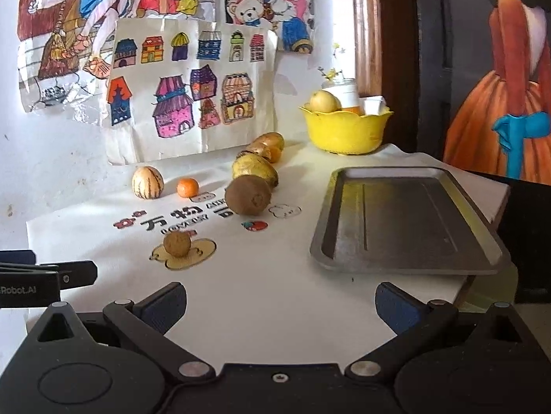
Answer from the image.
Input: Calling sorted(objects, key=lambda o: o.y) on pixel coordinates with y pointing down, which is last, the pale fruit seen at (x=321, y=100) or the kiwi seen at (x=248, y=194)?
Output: The kiwi
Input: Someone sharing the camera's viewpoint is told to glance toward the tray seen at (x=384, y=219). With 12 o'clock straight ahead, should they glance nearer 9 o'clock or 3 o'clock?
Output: 3 o'clock
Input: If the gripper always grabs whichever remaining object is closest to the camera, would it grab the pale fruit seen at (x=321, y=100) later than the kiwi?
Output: Yes
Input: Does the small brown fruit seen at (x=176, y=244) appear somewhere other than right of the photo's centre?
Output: Yes
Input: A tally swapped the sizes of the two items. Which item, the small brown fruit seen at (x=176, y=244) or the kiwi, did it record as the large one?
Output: The small brown fruit
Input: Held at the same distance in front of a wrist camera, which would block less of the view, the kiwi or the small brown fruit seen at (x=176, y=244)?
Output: The small brown fruit
